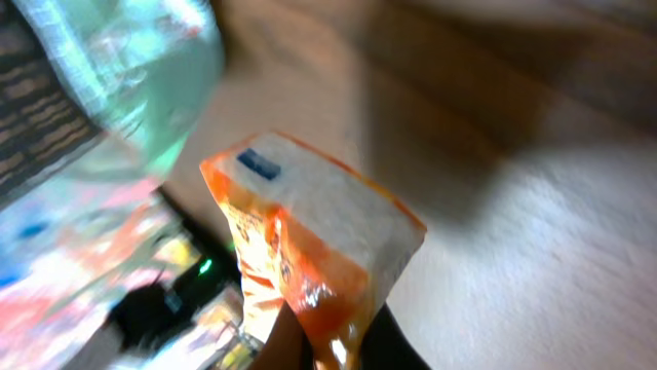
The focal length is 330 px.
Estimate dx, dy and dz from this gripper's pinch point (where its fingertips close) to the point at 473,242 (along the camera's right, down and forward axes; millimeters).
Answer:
(47, -16, 10)

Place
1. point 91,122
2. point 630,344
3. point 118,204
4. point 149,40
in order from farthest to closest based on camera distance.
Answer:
point 118,204
point 91,122
point 149,40
point 630,344

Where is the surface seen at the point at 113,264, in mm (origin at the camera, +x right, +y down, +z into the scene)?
(-707, 270, 1102)

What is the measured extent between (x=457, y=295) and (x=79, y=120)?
0.449m

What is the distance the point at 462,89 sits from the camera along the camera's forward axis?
0.252 feet

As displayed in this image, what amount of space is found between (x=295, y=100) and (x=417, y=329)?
0.132m

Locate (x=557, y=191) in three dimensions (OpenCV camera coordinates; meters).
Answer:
(0.053, 0.002, 0.075)

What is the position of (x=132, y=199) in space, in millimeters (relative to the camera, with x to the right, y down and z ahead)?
(-612, 52, 1053)

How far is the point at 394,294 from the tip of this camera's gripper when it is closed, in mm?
85

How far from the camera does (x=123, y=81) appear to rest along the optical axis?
12.7cm

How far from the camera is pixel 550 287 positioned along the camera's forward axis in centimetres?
9.3

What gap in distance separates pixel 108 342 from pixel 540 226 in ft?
1.778

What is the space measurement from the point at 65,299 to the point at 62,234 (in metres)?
0.243

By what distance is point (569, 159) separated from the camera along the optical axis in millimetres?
69

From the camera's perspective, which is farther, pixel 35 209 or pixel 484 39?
pixel 35 209

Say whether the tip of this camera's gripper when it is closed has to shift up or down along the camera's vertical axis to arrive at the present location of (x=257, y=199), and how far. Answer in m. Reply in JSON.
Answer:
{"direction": "up", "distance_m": 0.031}

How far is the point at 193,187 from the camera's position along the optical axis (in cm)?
38.9

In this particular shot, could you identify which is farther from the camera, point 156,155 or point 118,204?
point 118,204

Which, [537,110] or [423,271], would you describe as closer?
[537,110]

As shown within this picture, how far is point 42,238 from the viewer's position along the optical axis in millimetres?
894

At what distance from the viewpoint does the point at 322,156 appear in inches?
3.45

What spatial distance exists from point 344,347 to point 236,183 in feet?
0.144

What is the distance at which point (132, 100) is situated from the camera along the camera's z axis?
132mm

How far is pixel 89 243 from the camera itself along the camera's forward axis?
1.005 m

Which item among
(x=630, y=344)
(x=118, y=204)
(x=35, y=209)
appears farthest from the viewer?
(x=118, y=204)

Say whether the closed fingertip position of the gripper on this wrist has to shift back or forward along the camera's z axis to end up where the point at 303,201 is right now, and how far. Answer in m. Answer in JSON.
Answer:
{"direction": "back", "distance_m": 0.019}

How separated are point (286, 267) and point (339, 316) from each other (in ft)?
0.051
